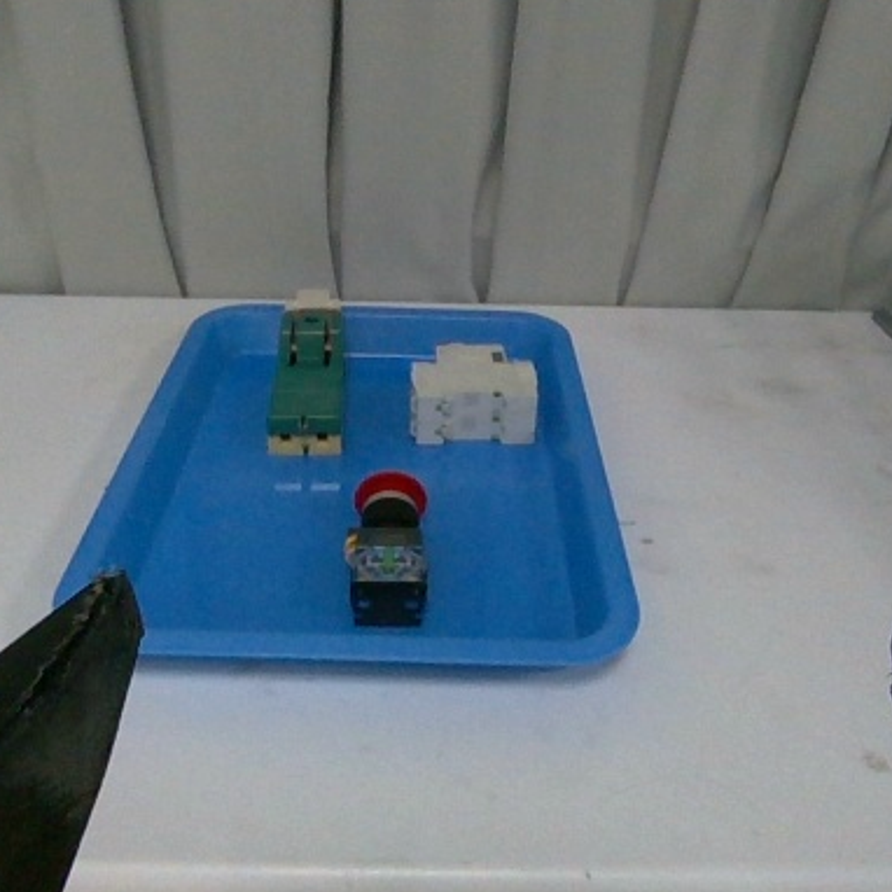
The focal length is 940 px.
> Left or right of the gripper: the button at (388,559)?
Left
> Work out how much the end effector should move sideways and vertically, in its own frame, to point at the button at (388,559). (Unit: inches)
0.8 inches left, then 9.0 inches down
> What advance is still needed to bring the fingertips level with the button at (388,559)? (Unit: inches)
Roughly 10.8 inches
